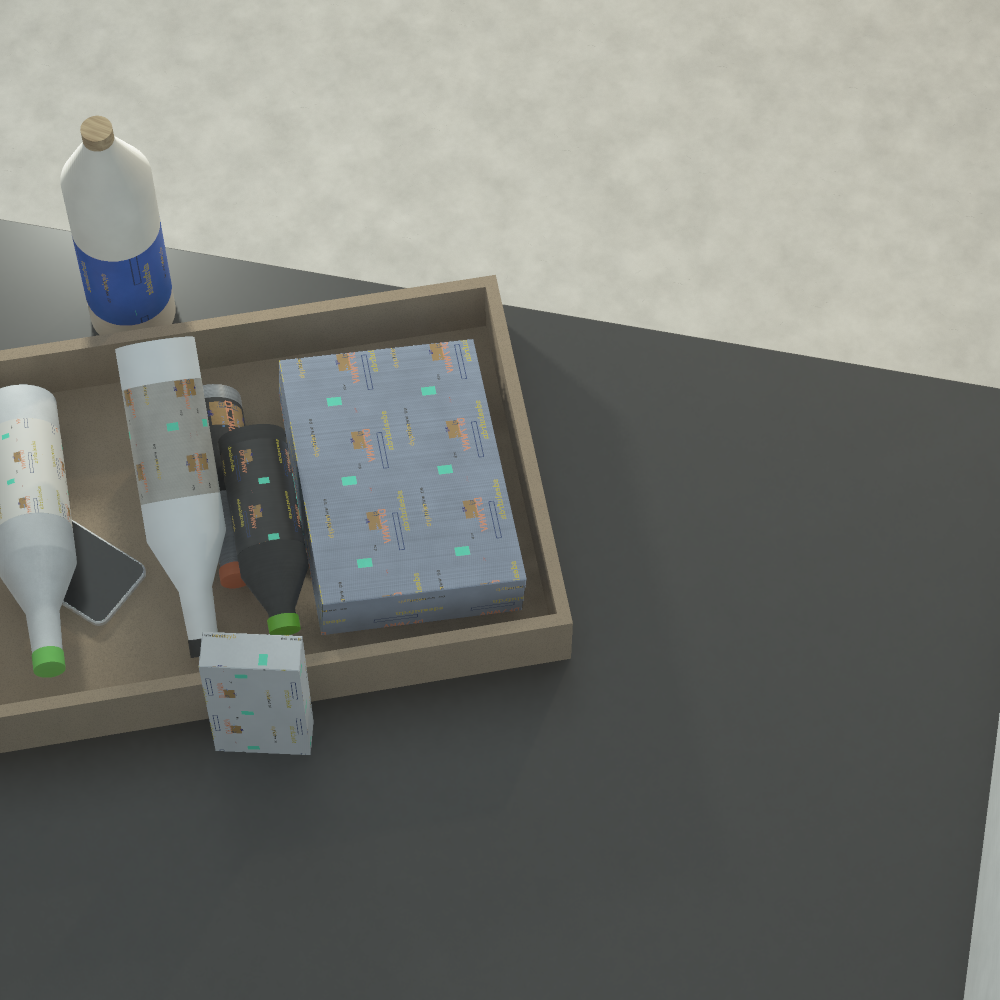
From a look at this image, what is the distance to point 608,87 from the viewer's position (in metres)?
4.15

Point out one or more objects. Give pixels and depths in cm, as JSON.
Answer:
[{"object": "bottle", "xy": [117, 232], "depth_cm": 273.5}]

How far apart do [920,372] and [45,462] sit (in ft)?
5.08

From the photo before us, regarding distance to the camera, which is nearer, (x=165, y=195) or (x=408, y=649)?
(x=408, y=649)

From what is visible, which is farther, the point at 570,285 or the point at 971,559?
the point at 570,285

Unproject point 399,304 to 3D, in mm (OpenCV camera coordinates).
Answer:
(-101, -196, 2857)

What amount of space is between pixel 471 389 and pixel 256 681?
1.357 ft

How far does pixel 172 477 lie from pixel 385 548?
0.21 m

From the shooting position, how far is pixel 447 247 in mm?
4011

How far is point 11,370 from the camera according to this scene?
111.49 inches

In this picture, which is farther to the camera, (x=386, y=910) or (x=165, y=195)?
(x=165, y=195)

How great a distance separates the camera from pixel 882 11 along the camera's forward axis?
4221 mm

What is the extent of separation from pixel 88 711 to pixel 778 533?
696 mm

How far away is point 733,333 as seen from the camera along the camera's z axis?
12.933ft

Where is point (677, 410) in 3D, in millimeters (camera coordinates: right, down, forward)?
(179, -90, 2875)

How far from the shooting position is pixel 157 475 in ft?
8.77

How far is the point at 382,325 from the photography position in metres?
2.88

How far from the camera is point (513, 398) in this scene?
279.4 centimetres
